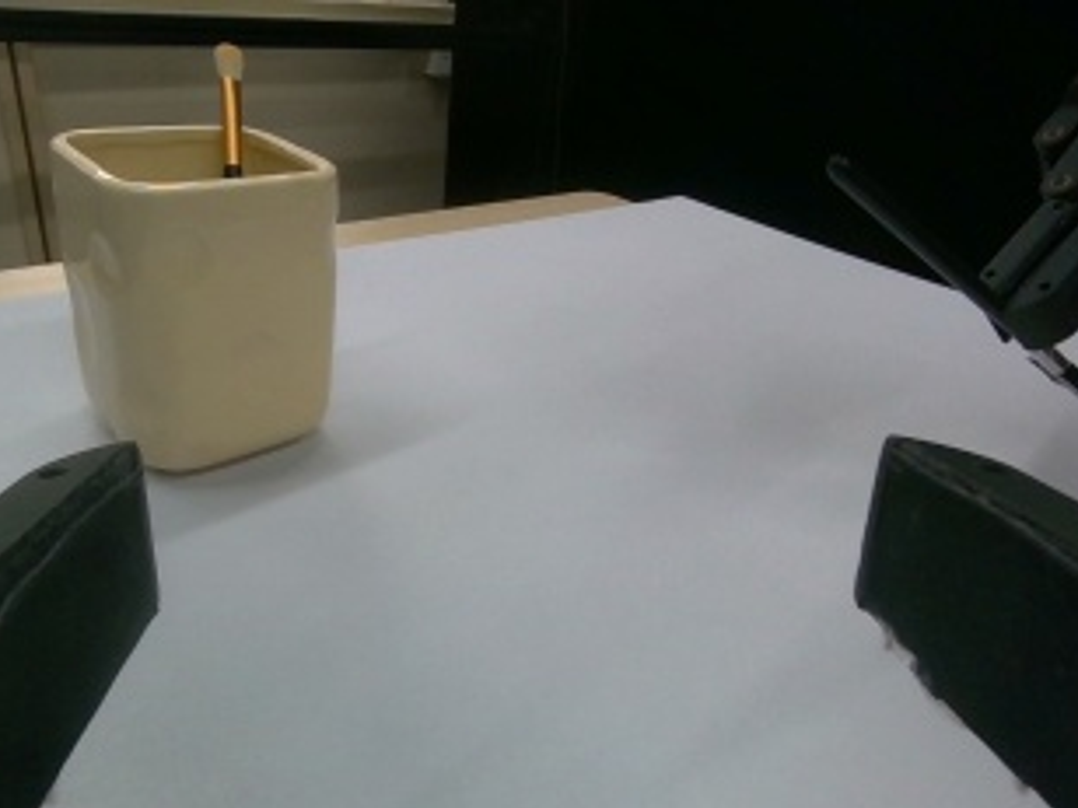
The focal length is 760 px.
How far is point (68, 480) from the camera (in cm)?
7.3
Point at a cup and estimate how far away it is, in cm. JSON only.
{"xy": [197, 250], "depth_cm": 23.9}
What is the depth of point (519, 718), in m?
0.210
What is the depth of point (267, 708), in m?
0.205
